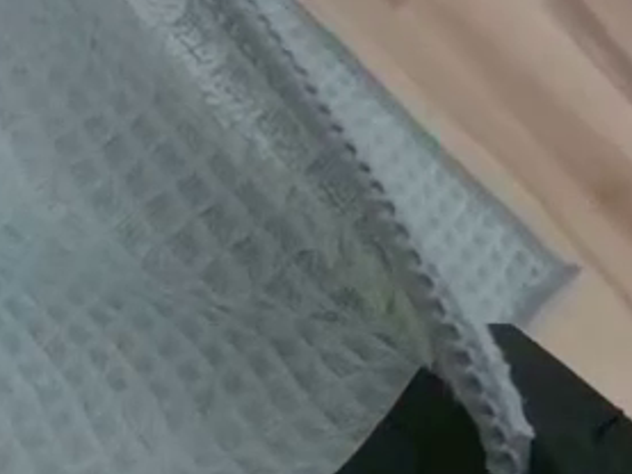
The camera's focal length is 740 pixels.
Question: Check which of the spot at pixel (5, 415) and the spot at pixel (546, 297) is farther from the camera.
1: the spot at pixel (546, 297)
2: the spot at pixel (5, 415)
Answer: 1

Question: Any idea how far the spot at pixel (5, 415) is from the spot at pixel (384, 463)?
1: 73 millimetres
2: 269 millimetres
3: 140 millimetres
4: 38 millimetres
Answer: 3

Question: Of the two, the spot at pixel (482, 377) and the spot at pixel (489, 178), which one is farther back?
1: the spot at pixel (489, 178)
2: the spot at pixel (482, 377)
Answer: 1

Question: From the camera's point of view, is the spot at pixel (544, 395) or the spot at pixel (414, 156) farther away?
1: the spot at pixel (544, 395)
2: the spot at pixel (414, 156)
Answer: 2

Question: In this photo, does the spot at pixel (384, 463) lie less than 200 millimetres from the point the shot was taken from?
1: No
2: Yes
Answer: 2

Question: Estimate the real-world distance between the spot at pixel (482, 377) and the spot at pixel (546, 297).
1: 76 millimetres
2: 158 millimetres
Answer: 2

